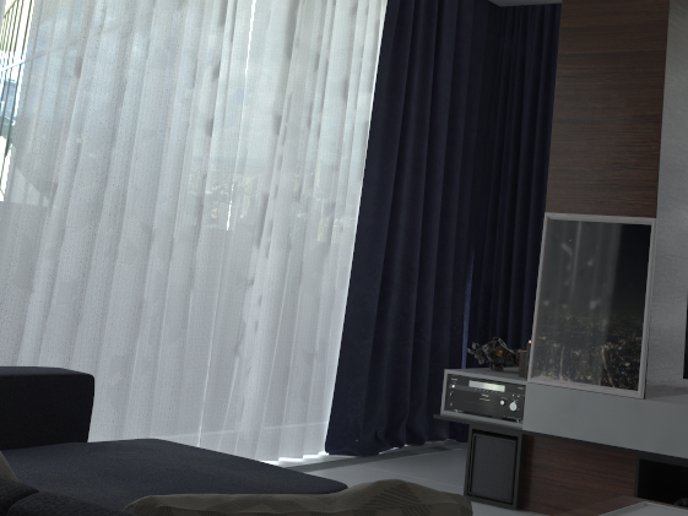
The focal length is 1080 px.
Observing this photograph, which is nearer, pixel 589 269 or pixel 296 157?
pixel 589 269

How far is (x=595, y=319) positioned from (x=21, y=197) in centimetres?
223

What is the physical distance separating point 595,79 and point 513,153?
1.80 meters

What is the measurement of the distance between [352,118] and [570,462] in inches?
78.2

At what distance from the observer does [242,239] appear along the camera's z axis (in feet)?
16.0

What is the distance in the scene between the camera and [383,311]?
5732mm

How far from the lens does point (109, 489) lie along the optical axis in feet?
8.92

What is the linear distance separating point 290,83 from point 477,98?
1.65m

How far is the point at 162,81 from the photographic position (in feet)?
14.4

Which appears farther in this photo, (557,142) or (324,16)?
(324,16)

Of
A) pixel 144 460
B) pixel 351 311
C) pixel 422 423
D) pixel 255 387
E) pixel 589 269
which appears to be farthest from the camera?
pixel 422 423

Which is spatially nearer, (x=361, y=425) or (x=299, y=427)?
(x=299, y=427)

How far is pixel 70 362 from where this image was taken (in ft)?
13.6

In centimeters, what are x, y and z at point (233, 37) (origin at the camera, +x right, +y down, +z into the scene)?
(-49, -96, 471)

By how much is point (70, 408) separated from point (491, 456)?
1.86 metres

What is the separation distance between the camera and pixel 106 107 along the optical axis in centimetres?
419

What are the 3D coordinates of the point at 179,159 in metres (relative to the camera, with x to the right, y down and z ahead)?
(-0.67, -0.40, 4.50)

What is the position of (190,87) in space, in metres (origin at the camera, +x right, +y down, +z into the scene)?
(-0.63, -0.70, 4.51)

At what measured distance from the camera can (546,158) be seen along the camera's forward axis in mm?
6194

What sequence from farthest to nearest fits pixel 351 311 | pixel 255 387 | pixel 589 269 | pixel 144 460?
pixel 351 311 > pixel 255 387 > pixel 589 269 > pixel 144 460

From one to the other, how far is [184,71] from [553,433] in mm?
2101

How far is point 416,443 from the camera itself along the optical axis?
6017 mm

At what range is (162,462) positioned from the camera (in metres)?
3.12
